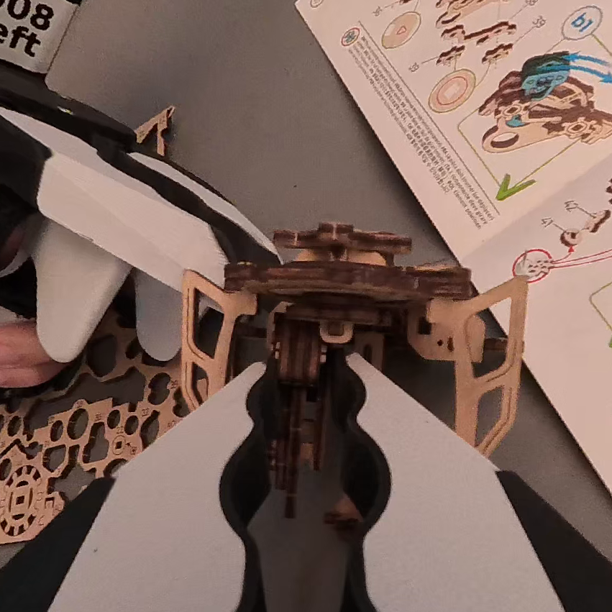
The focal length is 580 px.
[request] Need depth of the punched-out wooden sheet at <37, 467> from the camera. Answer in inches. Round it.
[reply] The depth is 9 inches.
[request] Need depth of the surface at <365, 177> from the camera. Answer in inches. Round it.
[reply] The depth is 8 inches.
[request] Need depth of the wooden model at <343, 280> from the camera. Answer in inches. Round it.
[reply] The depth is 5 inches.
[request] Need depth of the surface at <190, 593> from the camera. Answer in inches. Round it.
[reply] The depth is 3 inches.
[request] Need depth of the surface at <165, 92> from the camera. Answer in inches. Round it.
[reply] The depth is 12 inches.
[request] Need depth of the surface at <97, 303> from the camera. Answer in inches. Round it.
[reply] The depth is 7 inches.
